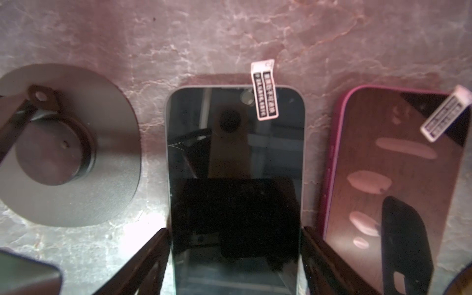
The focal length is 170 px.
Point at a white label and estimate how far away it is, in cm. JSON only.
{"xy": [269, 92], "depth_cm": 8.2}
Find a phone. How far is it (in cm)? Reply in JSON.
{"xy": [384, 161], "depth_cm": 8.8}
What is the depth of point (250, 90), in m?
0.08
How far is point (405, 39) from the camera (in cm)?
9.2
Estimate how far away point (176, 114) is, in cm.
8.2
